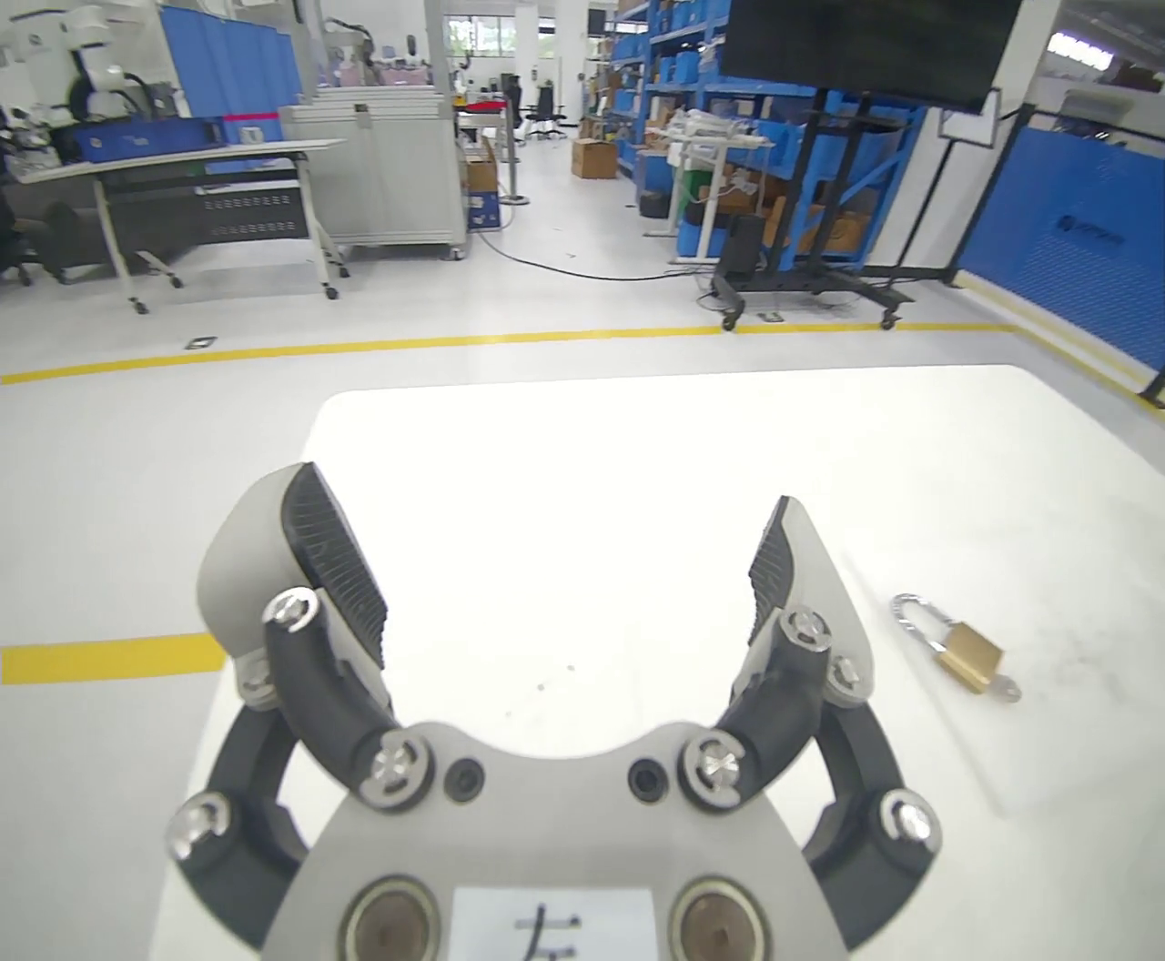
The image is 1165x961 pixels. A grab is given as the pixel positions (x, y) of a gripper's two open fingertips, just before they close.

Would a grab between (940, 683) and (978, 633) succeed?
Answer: Yes

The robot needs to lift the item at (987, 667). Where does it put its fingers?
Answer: [[926, 627], [1000, 682]]

